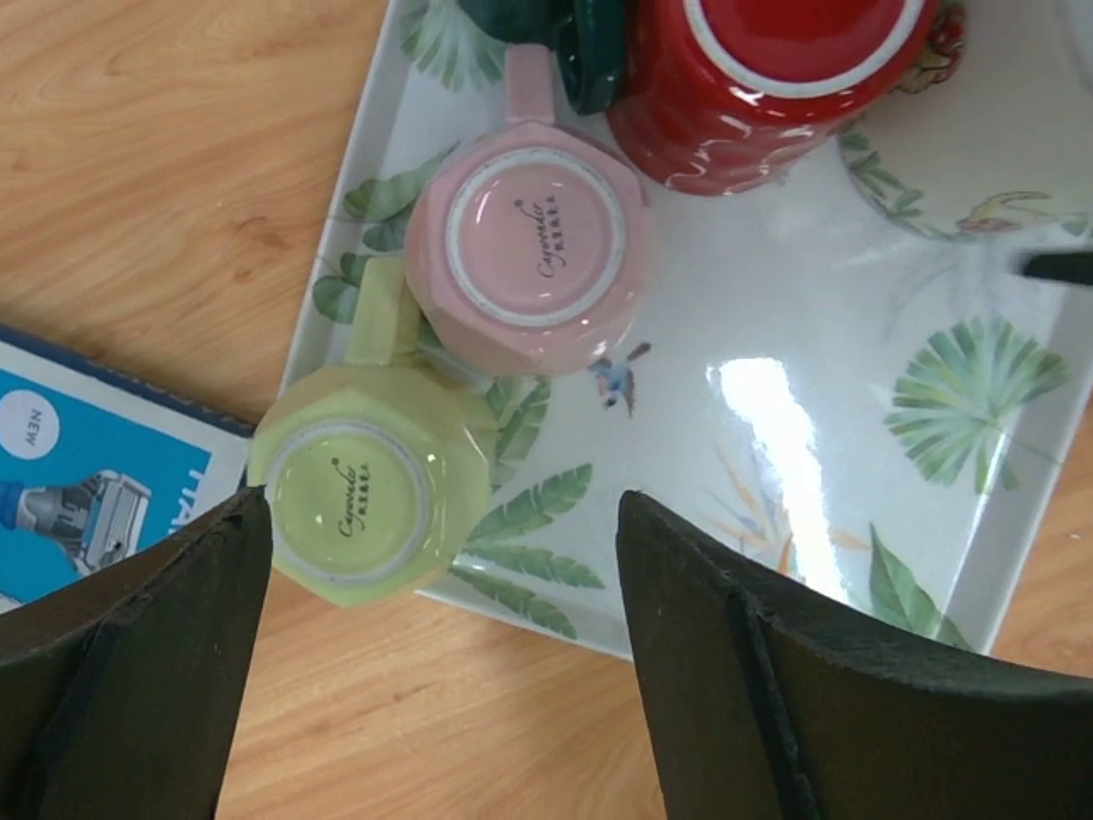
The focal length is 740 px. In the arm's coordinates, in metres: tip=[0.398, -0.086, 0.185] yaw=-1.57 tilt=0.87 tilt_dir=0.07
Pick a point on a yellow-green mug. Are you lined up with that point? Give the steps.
Yellow-green mug: pixel (373, 436)
Spot straight below the gripper: (459, 474)
Offset right in the image ≈ -0.024 m
Offset up in the image ≈ 0.010 m
Image right, in the arm's axes = (cos(yaw), sin(yaw)) = (cos(-1.57), sin(-1.57)) = (0.001, -1.000)
Image up, in the arm's axes = (-sin(yaw), cos(yaw)) = (1.000, 0.001)
Move = offset right · image right + offset up · image up = -0.024 · (0.001, -1.000) + 0.010 · (1.000, 0.001) = (0.010, 0.024) m
New position = tip + move = (0.398, -0.086) + (0.010, 0.024) = (0.408, -0.062) m
Length of the move = √(0.010² + 0.024²) = 0.026 m
Lined up (within 0.02 m)? 0.026 ≥ 0.02, so no
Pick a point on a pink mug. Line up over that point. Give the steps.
Pink mug: pixel (533, 226)
Spot straight below the gripper: (459, 474)
Offset right in the image ≈ 0.020 m
Offset up in the image ≈ 0.068 m
Image right, in the arm's axes = (cos(yaw), sin(yaw)) = (cos(-1.57), sin(-1.57)) = (0.001, -1.000)
Image up, in the arm's axes = (-sin(yaw), cos(yaw)) = (1.000, 0.001)
Move = offset right · image right + offset up · image up = 0.020 · (0.001, -1.000) + 0.068 · (1.000, 0.001) = (0.068, -0.020) m
New position = tip + move = (0.398, -0.086) + (0.068, -0.020) = (0.466, -0.106) m
Length of the move = √(0.068² + (-0.020)²) = 0.071 m
Lined up before moving (within 0.02 m)? 0.071 ≥ 0.02, so no
